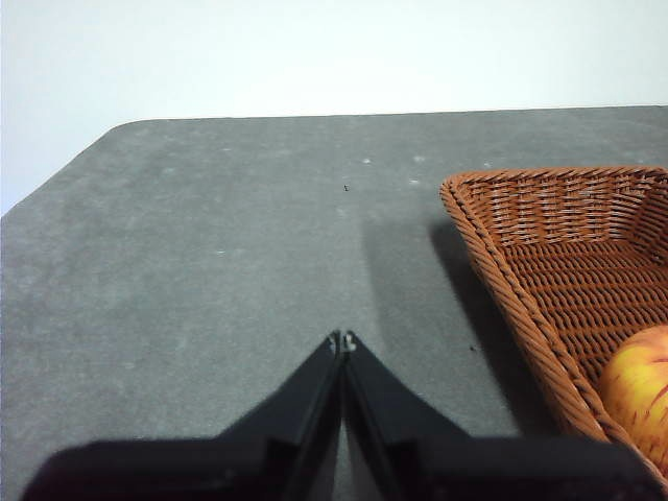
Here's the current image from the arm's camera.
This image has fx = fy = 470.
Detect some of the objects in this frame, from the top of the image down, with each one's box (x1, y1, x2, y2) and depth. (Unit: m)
- brown wicker basket: [440, 166, 668, 493]; 0.369 m
- red yellow apple: [599, 326, 668, 476]; 0.195 m

